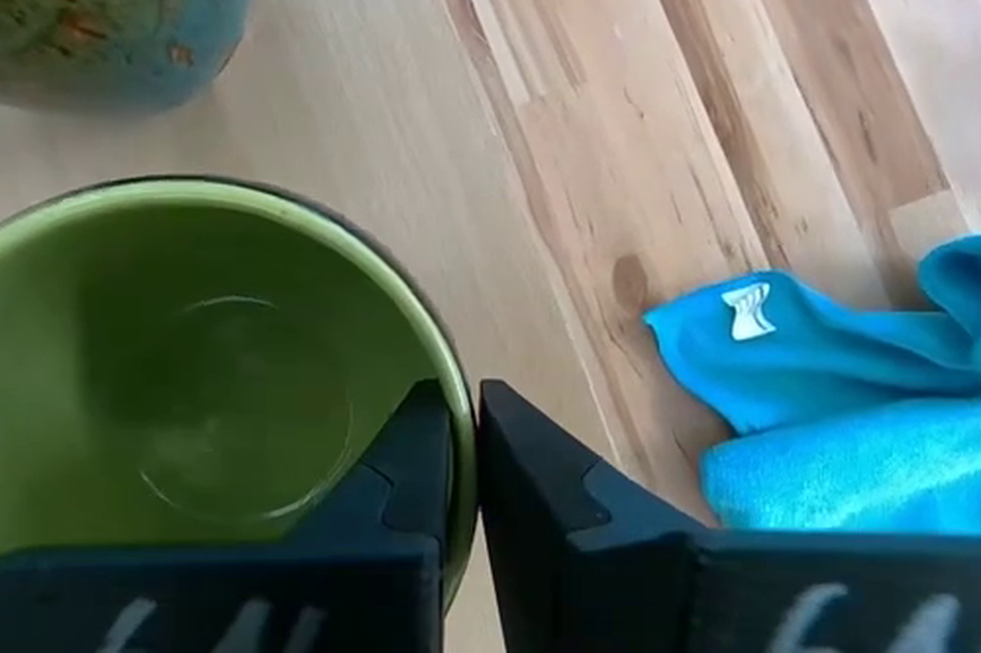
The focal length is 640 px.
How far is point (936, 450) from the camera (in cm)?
27.8
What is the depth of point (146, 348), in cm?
13.6
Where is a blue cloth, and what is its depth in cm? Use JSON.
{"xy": [866, 399], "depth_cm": 29.3}
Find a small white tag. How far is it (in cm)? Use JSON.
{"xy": [742, 299], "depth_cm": 30.6}
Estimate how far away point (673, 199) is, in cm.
32.4
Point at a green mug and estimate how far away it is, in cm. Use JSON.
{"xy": [142, 371], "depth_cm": 13.8}
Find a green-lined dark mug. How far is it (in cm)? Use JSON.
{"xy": [93, 28], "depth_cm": 13.1}
